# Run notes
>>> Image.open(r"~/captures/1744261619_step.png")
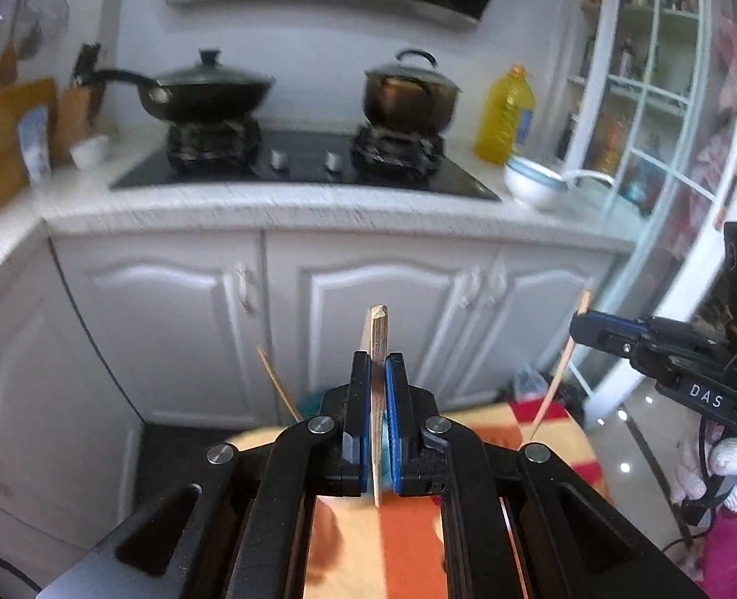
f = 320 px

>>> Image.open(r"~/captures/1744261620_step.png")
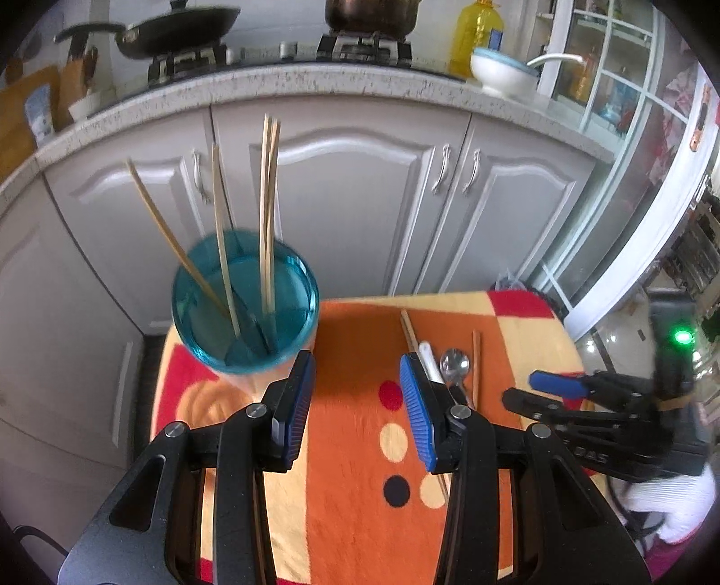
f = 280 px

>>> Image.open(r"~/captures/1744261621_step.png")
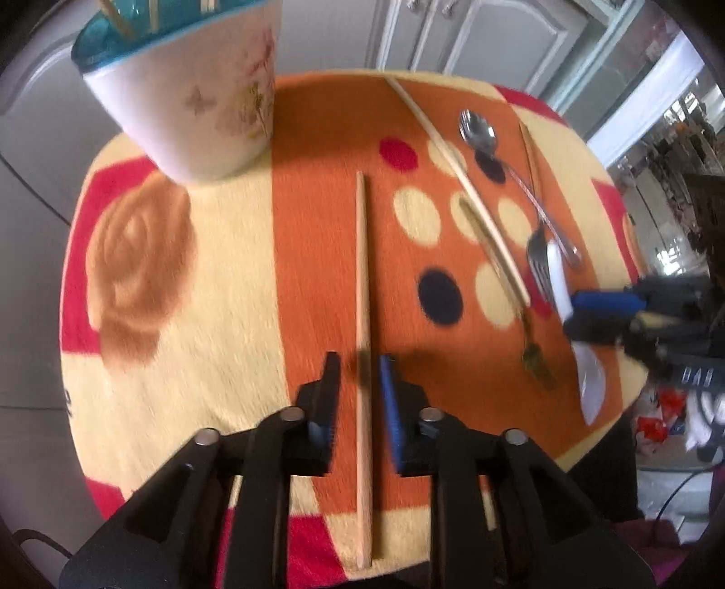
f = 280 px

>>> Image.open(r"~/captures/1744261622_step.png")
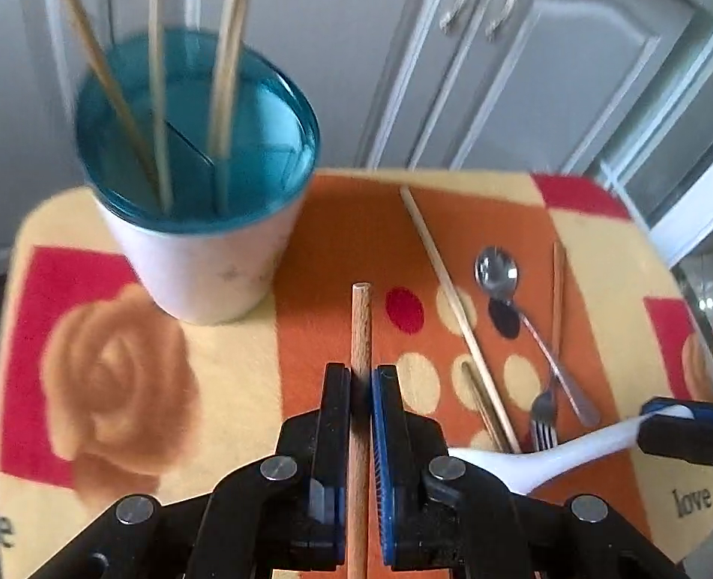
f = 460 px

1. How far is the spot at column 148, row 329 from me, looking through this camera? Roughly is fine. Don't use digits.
Two hundred seventy-one millimetres.
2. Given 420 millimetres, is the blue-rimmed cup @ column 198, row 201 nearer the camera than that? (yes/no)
Yes.
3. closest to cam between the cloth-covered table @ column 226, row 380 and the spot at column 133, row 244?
The spot at column 133, row 244.
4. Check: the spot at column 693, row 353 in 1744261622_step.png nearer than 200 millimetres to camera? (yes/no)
No.
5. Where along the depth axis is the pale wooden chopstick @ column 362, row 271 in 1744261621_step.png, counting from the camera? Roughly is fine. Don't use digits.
One hundred forty-seven millimetres.
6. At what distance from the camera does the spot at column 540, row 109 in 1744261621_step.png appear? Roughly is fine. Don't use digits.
Two hundred forty millimetres.
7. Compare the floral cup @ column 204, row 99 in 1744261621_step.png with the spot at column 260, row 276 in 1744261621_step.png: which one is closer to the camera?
The floral cup @ column 204, row 99 in 1744261621_step.png.
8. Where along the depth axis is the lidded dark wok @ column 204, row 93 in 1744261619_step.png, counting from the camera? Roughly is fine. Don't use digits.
Four hundred forty-five millimetres.
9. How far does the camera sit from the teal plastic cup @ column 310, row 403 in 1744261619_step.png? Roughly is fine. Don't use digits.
Eight hundred twenty-one millimetres.
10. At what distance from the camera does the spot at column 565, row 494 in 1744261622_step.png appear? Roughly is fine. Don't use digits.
Two hundred seventy-three millimetres.
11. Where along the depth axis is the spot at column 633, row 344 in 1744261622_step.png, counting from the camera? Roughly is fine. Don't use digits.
Three hundred fifty-six millimetres.
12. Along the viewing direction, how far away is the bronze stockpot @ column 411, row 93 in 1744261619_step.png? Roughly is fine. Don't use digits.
Five hundred fifty-five millimetres.
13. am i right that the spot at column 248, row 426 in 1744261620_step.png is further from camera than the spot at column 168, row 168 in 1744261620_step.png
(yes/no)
No.
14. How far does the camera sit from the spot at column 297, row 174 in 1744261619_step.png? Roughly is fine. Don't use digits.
Five hundred fourteen millimetres.
